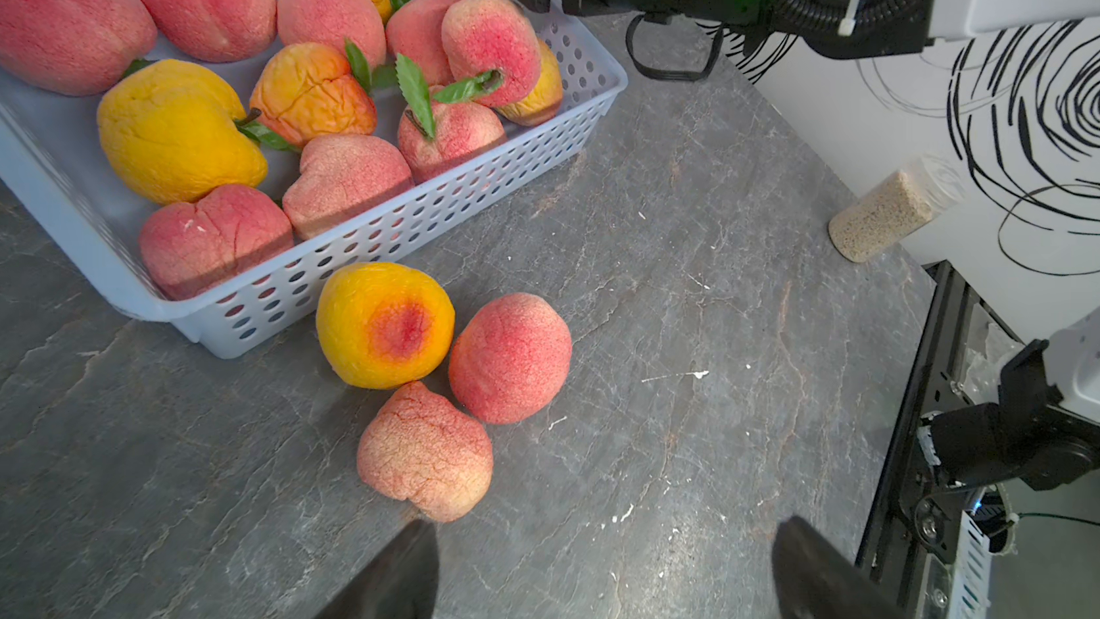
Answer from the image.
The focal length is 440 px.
Input: What is the maximum extent of the orange peach located at (426, 451)?
A) 32 mm B) 16 mm C) 66 mm D) 8 mm
Output: C
